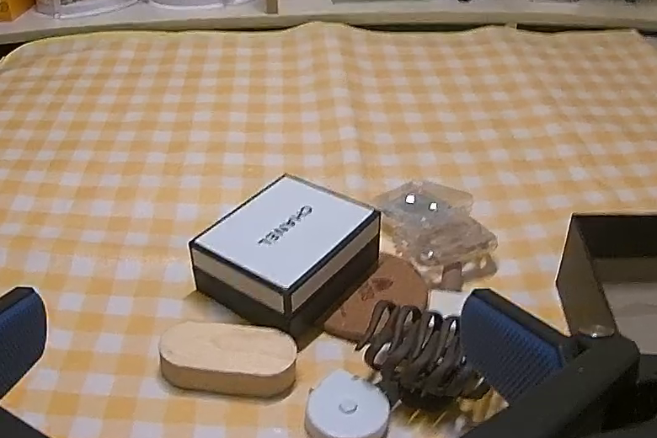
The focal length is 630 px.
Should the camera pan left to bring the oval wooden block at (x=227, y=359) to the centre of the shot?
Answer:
yes
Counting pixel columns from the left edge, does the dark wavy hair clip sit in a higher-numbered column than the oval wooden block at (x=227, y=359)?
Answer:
yes
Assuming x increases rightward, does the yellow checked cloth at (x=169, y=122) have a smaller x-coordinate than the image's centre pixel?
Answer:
yes
